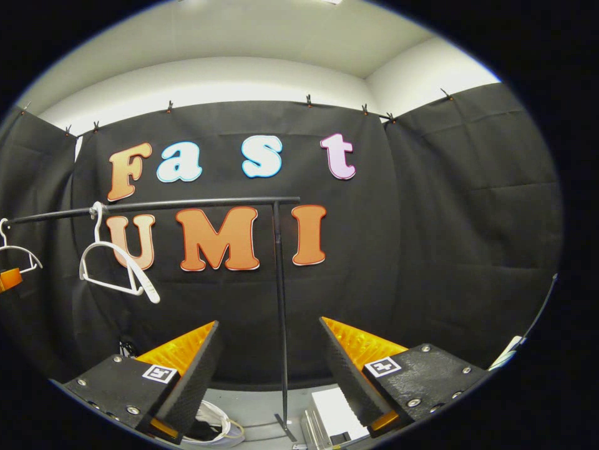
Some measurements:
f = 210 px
Distance from camera: which is greater, the spot at x=409, y=317 or the thin upright pole @ x=281, y=312?
Answer:
the spot at x=409, y=317
Estimate the true distance between the spot at x=311, y=218 and the thin upright pole @ x=281, y=312.
Answer:
614 mm
Estimate how far from the lens the spot at x=295, y=325 is.
Answer:
927 mm
Is it the case that the spot at x=365, y=159 lies farther from the camera than the spot at x=311, y=218?
Answer:
yes
What's the depth to the spot at x=352, y=314?
Answer:
1017 mm
Tell me if the spot at x=394, y=125 is farther away than the spot at x=207, y=182.
Answer:
yes
